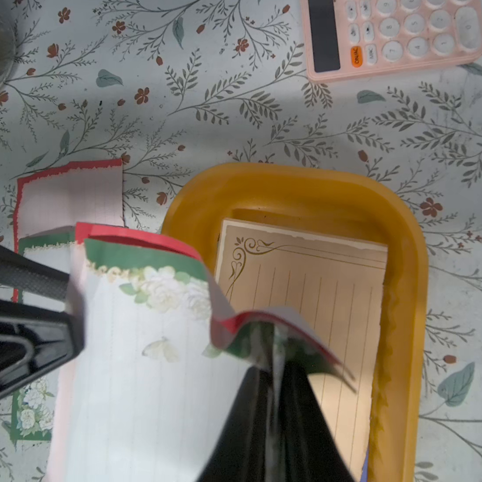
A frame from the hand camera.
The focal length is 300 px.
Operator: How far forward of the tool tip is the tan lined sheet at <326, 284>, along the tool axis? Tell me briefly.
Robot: The tan lined sheet is 11.6 centimeters ahead.
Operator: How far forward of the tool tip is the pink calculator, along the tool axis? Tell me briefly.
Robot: The pink calculator is 22.5 centimeters ahead.
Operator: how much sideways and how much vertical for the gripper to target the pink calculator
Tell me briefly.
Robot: It needs 9.2 centimeters right and 11.7 centimeters up.
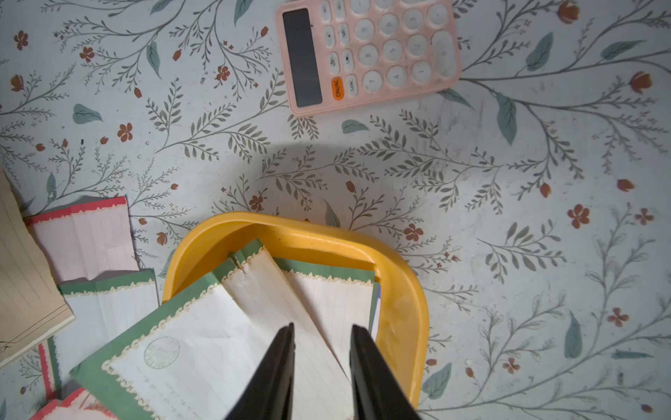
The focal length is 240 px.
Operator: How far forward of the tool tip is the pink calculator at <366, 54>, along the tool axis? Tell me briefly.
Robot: The pink calculator at <366, 54> is 15.5 centimeters ahead.
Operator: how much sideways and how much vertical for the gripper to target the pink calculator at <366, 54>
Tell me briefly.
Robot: It needs 3.0 centimeters right and 10.5 centimeters up.
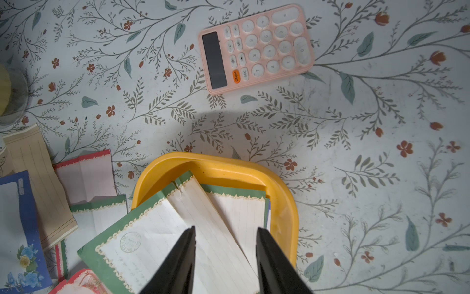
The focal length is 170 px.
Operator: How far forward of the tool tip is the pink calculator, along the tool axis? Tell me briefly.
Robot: The pink calculator is 18.3 centimeters ahead.
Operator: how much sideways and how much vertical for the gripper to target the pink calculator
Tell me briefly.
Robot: It needs 3.2 centimeters right and 9.6 centimeters up.
